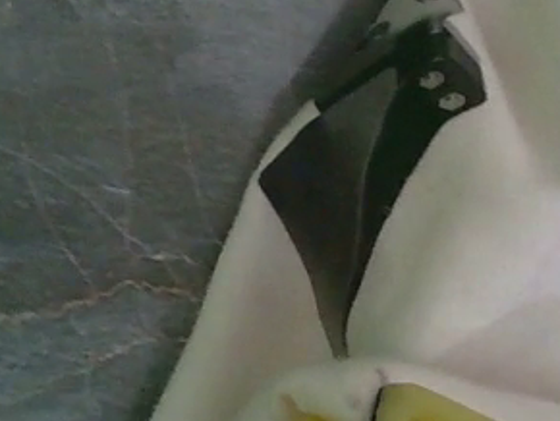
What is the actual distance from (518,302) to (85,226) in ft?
0.236

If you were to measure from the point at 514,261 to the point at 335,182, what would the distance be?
1.24 inches

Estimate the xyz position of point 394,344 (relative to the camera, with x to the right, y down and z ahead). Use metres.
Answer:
(0.018, 0.021, 0.118)

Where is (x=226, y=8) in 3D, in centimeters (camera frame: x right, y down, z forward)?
(-0.8, -3.2, 11.9)

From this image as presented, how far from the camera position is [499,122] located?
0.118m

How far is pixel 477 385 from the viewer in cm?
13.0

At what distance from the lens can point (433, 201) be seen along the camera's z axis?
118 millimetres

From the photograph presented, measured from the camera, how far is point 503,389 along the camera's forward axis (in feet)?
0.449

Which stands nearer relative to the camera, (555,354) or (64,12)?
(64,12)

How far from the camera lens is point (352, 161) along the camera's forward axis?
0.391ft

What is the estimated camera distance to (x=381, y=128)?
11.7 cm

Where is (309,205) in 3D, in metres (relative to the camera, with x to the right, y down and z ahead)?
(0.005, -0.001, 0.123)

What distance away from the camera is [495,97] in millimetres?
118

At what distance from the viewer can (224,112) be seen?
0.124 m

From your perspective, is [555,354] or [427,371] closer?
[427,371]

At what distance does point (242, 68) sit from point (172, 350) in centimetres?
4.9

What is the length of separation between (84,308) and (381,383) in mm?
54

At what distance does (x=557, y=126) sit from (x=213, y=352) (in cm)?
6.7

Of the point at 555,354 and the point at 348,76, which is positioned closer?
the point at 348,76

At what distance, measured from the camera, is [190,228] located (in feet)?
0.421

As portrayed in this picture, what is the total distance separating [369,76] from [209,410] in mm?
61
